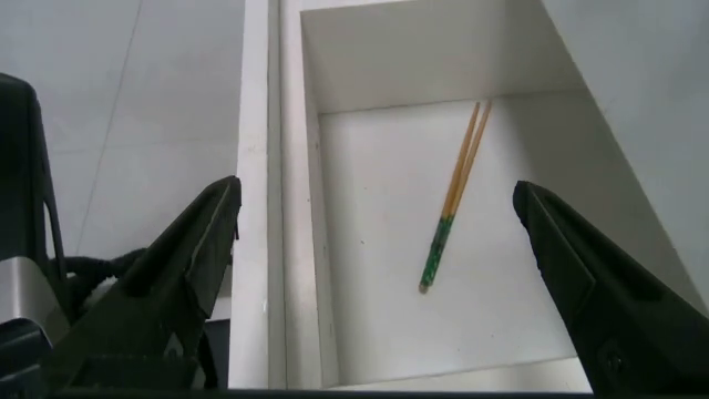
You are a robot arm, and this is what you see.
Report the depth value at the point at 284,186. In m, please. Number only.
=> 0.238
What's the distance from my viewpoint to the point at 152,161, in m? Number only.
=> 0.850
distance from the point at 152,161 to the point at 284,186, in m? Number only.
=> 0.753
